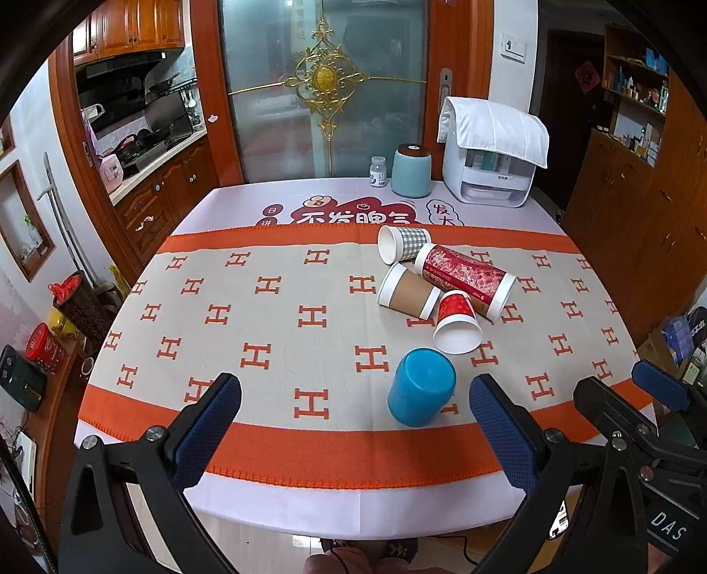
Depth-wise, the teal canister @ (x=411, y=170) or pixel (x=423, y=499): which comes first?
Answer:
Pixel (x=423, y=499) is nearer the lens.
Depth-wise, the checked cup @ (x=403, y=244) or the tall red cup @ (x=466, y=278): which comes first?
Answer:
The tall red cup is nearer the lens.
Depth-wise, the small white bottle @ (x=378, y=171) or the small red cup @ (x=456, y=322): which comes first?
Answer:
The small red cup is nearer the lens.
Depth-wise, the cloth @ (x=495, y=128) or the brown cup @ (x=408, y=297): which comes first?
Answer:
The brown cup is nearer the lens.
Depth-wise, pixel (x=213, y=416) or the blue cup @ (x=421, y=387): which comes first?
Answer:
Pixel (x=213, y=416) is nearer the lens.
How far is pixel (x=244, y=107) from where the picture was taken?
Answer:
66.5 cm or so.
